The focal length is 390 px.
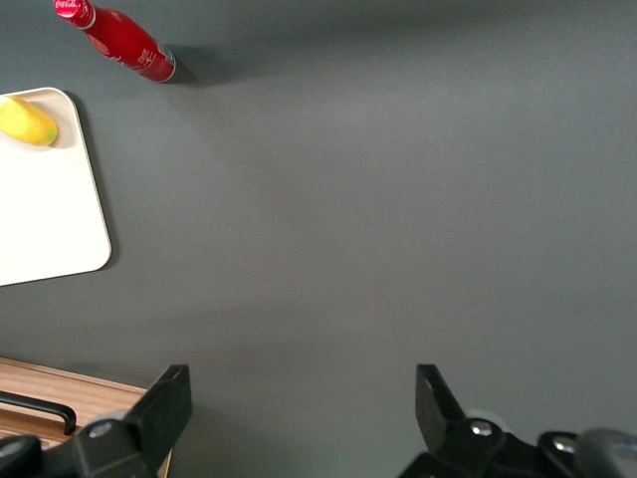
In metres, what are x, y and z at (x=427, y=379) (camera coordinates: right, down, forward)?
(0.033, 0.044, 0.121)

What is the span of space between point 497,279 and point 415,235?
0.476 feet

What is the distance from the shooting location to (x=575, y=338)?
60.1 cm

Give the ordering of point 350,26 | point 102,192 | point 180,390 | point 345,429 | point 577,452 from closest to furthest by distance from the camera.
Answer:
1. point 577,452
2. point 180,390
3. point 350,26
4. point 102,192
5. point 345,429

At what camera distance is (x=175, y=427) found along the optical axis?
0.129 meters

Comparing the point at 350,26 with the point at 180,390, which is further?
the point at 350,26

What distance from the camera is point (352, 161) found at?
1.830ft

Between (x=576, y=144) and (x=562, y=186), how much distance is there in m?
0.062

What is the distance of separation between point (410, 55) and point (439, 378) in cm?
52.1

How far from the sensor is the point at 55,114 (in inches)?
21.53

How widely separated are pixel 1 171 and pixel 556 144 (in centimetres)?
81.6

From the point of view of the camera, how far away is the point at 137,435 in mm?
106

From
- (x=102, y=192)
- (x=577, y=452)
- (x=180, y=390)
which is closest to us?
(x=577, y=452)

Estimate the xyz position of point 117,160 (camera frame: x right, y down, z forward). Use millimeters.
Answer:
(-300, -115, 558)

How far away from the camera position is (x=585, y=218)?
571 mm

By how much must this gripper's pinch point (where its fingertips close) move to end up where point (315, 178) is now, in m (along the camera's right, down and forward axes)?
(-0.002, -0.142, 0.407)

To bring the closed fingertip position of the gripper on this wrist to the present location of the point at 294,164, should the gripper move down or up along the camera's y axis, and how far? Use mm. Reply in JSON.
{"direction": "up", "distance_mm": 162}

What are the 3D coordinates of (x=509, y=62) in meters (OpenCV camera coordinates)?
(0.263, -0.251, 0.537)

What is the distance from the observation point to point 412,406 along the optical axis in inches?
24.33

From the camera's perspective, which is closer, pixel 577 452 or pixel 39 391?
pixel 577 452

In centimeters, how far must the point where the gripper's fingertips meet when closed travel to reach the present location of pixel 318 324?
44.8

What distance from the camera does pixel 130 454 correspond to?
9.3 centimetres

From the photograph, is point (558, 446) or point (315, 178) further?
point (315, 178)

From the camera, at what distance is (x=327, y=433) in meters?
0.625

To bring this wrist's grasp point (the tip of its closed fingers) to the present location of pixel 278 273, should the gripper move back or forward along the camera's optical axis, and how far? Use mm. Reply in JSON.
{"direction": "forward", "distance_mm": 429}

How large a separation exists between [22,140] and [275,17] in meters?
0.384

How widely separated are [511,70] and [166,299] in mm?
609
